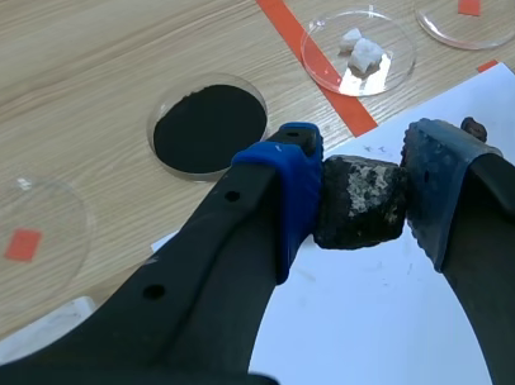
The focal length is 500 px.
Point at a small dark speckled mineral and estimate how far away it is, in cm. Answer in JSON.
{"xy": [362, 210], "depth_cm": 12.7}
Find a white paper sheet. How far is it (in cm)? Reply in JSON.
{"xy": [368, 345], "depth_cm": 28.7}
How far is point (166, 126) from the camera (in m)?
0.365
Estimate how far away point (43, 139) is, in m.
0.365
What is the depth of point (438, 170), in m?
0.120
